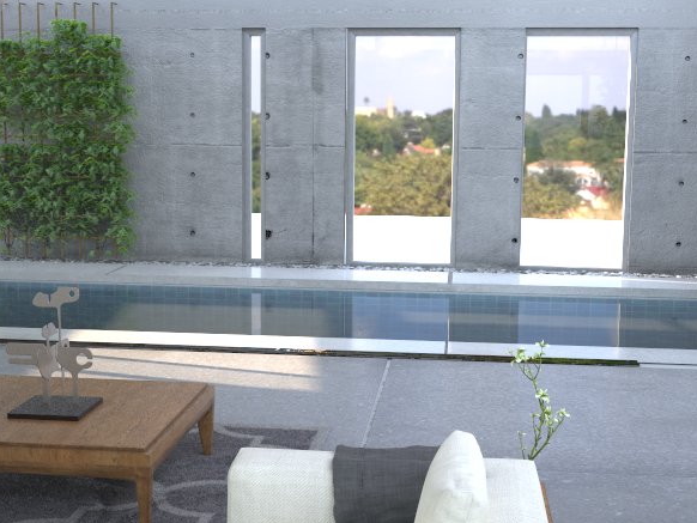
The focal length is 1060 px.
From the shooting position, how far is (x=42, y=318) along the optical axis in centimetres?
857

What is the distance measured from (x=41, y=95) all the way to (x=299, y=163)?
2.79 metres

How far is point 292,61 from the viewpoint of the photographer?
11040 millimetres

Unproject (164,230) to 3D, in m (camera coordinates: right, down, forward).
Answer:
(-1.98, -0.34, 11.43)

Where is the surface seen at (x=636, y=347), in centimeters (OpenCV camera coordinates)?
(209, 62, 772)

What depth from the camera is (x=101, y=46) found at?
1096 cm

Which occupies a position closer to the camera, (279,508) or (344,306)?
(279,508)

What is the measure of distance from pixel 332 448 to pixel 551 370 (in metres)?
2.14

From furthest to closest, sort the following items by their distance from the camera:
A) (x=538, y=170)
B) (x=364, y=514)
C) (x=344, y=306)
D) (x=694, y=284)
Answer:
1. (x=538, y=170)
2. (x=694, y=284)
3. (x=344, y=306)
4. (x=364, y=514)

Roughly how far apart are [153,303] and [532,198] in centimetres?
413

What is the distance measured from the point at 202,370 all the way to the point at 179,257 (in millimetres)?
4962

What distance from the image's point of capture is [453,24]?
35.5 ft

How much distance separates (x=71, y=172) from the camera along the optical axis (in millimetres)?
11239

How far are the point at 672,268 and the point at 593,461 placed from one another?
6405 mm

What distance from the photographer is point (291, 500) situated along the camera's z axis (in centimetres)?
324

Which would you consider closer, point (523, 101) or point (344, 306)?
point (344, 306)

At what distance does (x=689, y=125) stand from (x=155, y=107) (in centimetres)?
551

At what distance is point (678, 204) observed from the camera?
10814mm

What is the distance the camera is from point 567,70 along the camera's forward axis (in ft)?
35.5

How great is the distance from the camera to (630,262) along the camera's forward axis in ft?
35.9

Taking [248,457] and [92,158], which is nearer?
[248,457]

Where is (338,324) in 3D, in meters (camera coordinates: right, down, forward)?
(-0.08, 0.50, 8.45)

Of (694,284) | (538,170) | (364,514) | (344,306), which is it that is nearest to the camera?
(364,514)
